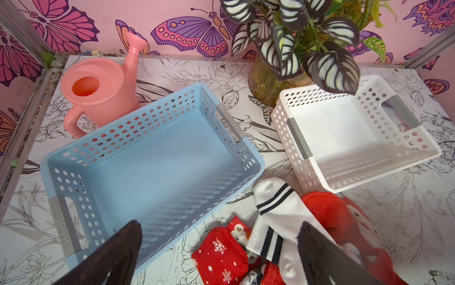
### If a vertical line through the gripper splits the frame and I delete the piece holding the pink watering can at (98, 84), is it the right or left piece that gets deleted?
left

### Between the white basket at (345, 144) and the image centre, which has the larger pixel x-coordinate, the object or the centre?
the object

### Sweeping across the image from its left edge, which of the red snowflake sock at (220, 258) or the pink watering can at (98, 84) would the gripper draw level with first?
the pink watering can

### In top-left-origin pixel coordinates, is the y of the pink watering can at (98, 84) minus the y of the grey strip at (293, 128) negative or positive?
negative

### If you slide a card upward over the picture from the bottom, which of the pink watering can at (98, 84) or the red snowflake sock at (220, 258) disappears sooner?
the red snowflake sock

